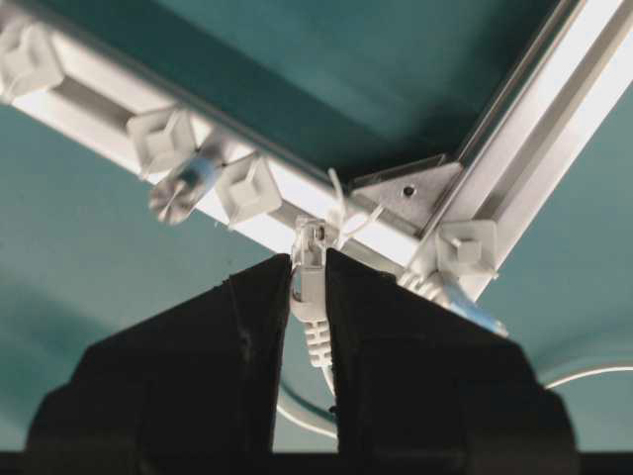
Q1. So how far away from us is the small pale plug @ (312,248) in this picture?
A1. About 158 mm.

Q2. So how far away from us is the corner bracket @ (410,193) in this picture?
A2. About 227 mm.

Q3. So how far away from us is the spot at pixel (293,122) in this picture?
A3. About 244 mm.

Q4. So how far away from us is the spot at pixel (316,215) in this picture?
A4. About 225 mm.

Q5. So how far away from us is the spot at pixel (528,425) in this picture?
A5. About 72 mm.

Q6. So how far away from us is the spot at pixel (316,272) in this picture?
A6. About 156 mm.

